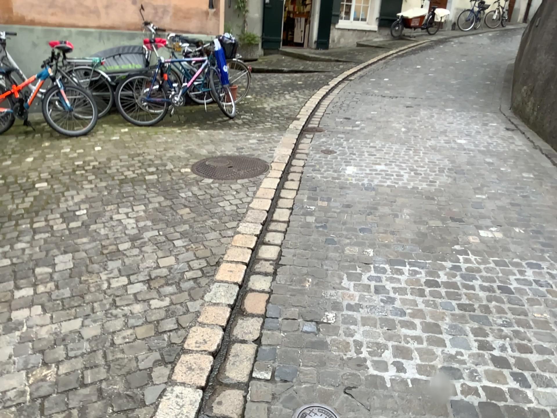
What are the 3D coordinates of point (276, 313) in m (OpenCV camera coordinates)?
(0.01, 0.54, 2.39)

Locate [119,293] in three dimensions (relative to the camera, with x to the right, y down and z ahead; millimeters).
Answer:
(-828, 454, 2467)

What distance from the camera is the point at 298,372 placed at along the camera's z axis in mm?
2006

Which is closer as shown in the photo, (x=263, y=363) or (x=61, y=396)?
(x=61, y=396)

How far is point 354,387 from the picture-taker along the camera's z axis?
1932 millimetres

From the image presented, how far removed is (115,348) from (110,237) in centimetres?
118

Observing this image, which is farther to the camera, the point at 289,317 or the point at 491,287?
the point at 491,287

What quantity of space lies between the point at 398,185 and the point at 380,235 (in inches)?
43.1

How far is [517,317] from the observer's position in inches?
94.8

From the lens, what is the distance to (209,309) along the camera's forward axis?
7.68 ft

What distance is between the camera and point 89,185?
161 inches

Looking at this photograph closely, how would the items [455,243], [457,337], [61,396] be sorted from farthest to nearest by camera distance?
[455,243]
[457,337]
[61,396]

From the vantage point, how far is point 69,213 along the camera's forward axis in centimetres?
350

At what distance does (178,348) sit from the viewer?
6.78ft

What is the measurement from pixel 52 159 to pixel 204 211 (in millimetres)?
2395

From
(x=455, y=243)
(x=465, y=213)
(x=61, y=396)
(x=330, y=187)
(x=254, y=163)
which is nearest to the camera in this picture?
(x=61, y=396)

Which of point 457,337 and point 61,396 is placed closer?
point 61,396

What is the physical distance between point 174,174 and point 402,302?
255cm

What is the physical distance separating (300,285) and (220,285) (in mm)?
461

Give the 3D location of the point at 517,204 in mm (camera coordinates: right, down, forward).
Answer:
(2035, -38, 3836)

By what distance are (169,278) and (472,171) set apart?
11.0ft

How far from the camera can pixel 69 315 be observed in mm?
2301

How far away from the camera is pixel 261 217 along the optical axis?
340 centimetres
